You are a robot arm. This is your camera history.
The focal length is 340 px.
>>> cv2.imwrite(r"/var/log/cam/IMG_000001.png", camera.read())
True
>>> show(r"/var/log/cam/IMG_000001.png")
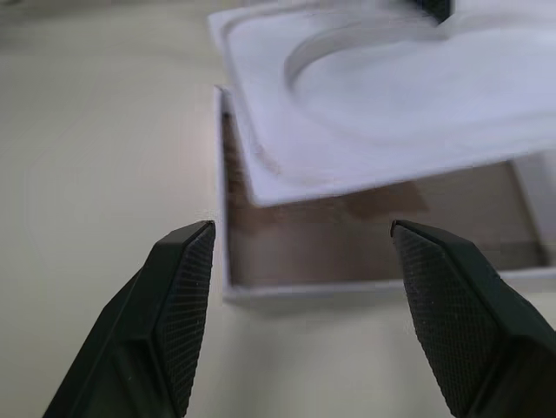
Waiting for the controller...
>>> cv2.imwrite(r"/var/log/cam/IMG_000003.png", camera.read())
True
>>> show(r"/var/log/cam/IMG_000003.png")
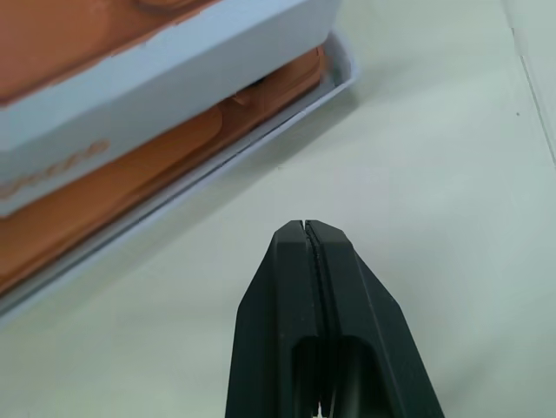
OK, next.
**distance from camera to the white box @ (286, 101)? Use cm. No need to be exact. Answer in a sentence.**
From the lens, the white box @ (286, 101) is about 14 cm away.

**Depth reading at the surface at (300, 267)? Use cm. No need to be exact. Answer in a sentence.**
The depth of the surface at (300, 267) is 7 cm.

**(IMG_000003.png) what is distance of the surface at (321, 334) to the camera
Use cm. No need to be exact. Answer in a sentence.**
Looking through the camera, the surface at (321, 334) is about 6 cm away.

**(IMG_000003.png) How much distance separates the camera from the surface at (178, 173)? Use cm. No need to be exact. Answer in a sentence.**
The surface at (178, 173) has a depth from the camera of 14 cm.

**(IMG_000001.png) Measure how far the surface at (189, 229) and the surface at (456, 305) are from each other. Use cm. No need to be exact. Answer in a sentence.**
A string stretched from the surface at (189, 229) to the surface at (456, 305) would measure 6 cm.

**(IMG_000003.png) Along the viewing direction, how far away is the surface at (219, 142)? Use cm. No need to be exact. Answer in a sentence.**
The z-distance from the camera to the surface at (219, 142) is 14 cm.

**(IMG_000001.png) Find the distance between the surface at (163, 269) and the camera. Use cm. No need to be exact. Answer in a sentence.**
From the lens, the surface at (163, 269) is about 7 cm away.

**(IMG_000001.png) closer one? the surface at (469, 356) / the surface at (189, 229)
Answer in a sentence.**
Of the two, the surface at (469, 356) and the surface at (189, 229), the one nearest the camera is the surface at (469, 356).

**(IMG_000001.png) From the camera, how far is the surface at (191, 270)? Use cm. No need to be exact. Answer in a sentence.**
The z-distance from the camera to the surface at (191, 270) is 8 cm.

